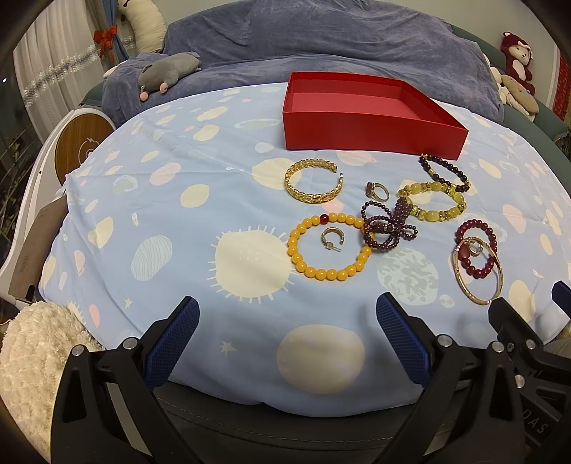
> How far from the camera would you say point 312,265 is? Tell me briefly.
About 156 millimeters.
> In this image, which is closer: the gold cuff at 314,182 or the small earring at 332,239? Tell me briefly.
The small earring sits closer.
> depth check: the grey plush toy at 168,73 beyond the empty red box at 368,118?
yes
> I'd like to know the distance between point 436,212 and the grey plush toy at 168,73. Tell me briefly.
1252 millimeters
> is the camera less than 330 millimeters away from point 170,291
yes
